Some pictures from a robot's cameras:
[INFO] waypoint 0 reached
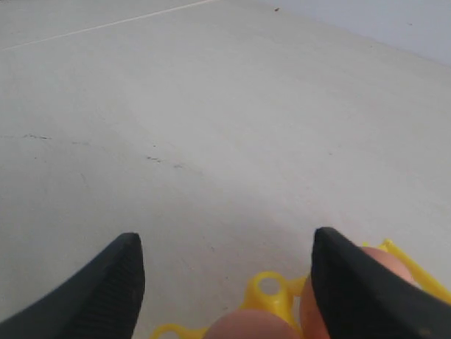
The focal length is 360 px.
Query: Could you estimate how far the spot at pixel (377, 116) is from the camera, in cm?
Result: about 35.3 cm
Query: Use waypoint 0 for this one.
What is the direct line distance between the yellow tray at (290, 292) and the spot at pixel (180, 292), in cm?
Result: about 7.9 cm
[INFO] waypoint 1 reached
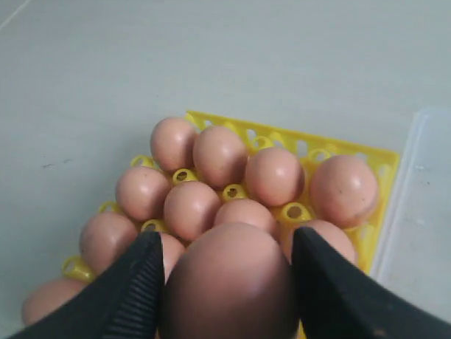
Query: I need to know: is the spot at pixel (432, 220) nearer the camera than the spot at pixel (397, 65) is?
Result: yes
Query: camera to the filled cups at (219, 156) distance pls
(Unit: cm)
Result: about 25.6 cm
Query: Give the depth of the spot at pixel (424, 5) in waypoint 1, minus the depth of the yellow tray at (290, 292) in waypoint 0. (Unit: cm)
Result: 19.6 cm
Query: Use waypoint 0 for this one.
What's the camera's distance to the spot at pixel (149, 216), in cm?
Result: about 26.6 cm
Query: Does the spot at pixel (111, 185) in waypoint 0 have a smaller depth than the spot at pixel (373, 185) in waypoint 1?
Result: no
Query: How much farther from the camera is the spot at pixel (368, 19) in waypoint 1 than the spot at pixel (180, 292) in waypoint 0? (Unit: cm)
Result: 15.4 cm
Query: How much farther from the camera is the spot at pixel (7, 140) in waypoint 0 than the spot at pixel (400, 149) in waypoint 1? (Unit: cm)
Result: 5.5 cm
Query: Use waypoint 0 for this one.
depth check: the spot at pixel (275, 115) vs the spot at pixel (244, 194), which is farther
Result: the spot at pixel (275, 115)
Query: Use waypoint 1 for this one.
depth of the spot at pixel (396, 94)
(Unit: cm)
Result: about 31.8 cm
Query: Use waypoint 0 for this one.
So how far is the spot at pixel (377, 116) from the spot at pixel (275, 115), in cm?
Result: about 9.7 cm
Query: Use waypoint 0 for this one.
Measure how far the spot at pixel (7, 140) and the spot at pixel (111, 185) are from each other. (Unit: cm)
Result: about 13.3 cm
